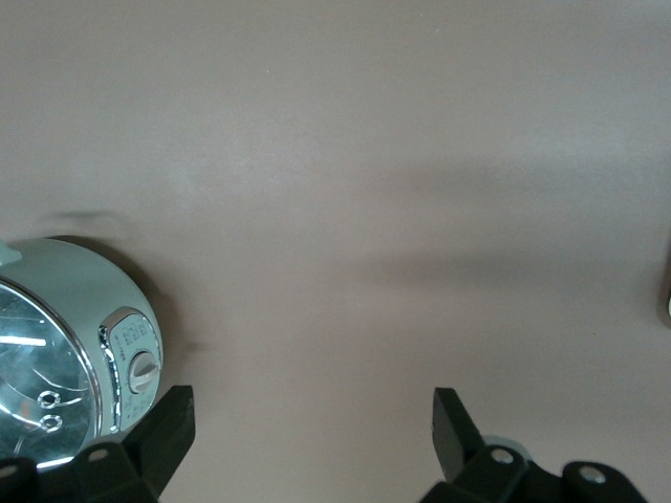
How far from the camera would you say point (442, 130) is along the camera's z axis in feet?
1.389

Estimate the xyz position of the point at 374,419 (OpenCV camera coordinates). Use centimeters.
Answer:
(4.4, 19.9, 49.2)

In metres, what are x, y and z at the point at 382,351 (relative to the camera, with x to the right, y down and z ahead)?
(0.051, 0.112, 0.475)

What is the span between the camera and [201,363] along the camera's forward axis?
1.600ft

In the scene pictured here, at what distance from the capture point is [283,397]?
49.2 centimetres

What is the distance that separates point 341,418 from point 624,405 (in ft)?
1.099

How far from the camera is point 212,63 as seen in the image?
420 millimetres

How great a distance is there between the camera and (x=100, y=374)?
355mm

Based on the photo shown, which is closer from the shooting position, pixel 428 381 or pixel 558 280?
pixel 558 280

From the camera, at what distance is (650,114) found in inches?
16.22

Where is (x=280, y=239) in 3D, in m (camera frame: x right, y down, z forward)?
(-0.065, -0.018, 0.454)

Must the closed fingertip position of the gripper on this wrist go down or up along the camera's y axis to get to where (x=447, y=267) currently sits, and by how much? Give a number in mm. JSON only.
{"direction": "up", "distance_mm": 49}

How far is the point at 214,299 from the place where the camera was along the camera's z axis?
0.471 meters

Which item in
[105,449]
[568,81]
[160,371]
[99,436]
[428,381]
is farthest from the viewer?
[428,381]

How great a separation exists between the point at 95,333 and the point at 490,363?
0.413 meters

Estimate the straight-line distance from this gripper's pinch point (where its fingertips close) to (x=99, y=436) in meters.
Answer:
0.305

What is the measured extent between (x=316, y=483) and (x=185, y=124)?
45.9 cm

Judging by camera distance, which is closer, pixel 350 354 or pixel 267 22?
pixel 267 22

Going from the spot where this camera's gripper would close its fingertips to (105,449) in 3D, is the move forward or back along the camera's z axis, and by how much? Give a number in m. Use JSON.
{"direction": "back", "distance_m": 0.041}

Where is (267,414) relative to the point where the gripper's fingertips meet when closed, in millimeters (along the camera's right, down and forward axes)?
(-77, 132, 333)

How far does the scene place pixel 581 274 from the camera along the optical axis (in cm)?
44.7

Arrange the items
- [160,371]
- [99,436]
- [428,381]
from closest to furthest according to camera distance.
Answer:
[99,436]
[160,371]
[428,381]

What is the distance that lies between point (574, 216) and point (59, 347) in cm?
56.4

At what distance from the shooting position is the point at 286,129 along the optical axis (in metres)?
0.430

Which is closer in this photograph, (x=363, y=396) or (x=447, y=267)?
(x=447, y=267)

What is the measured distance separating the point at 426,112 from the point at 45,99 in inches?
16.03

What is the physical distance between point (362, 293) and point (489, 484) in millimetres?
364
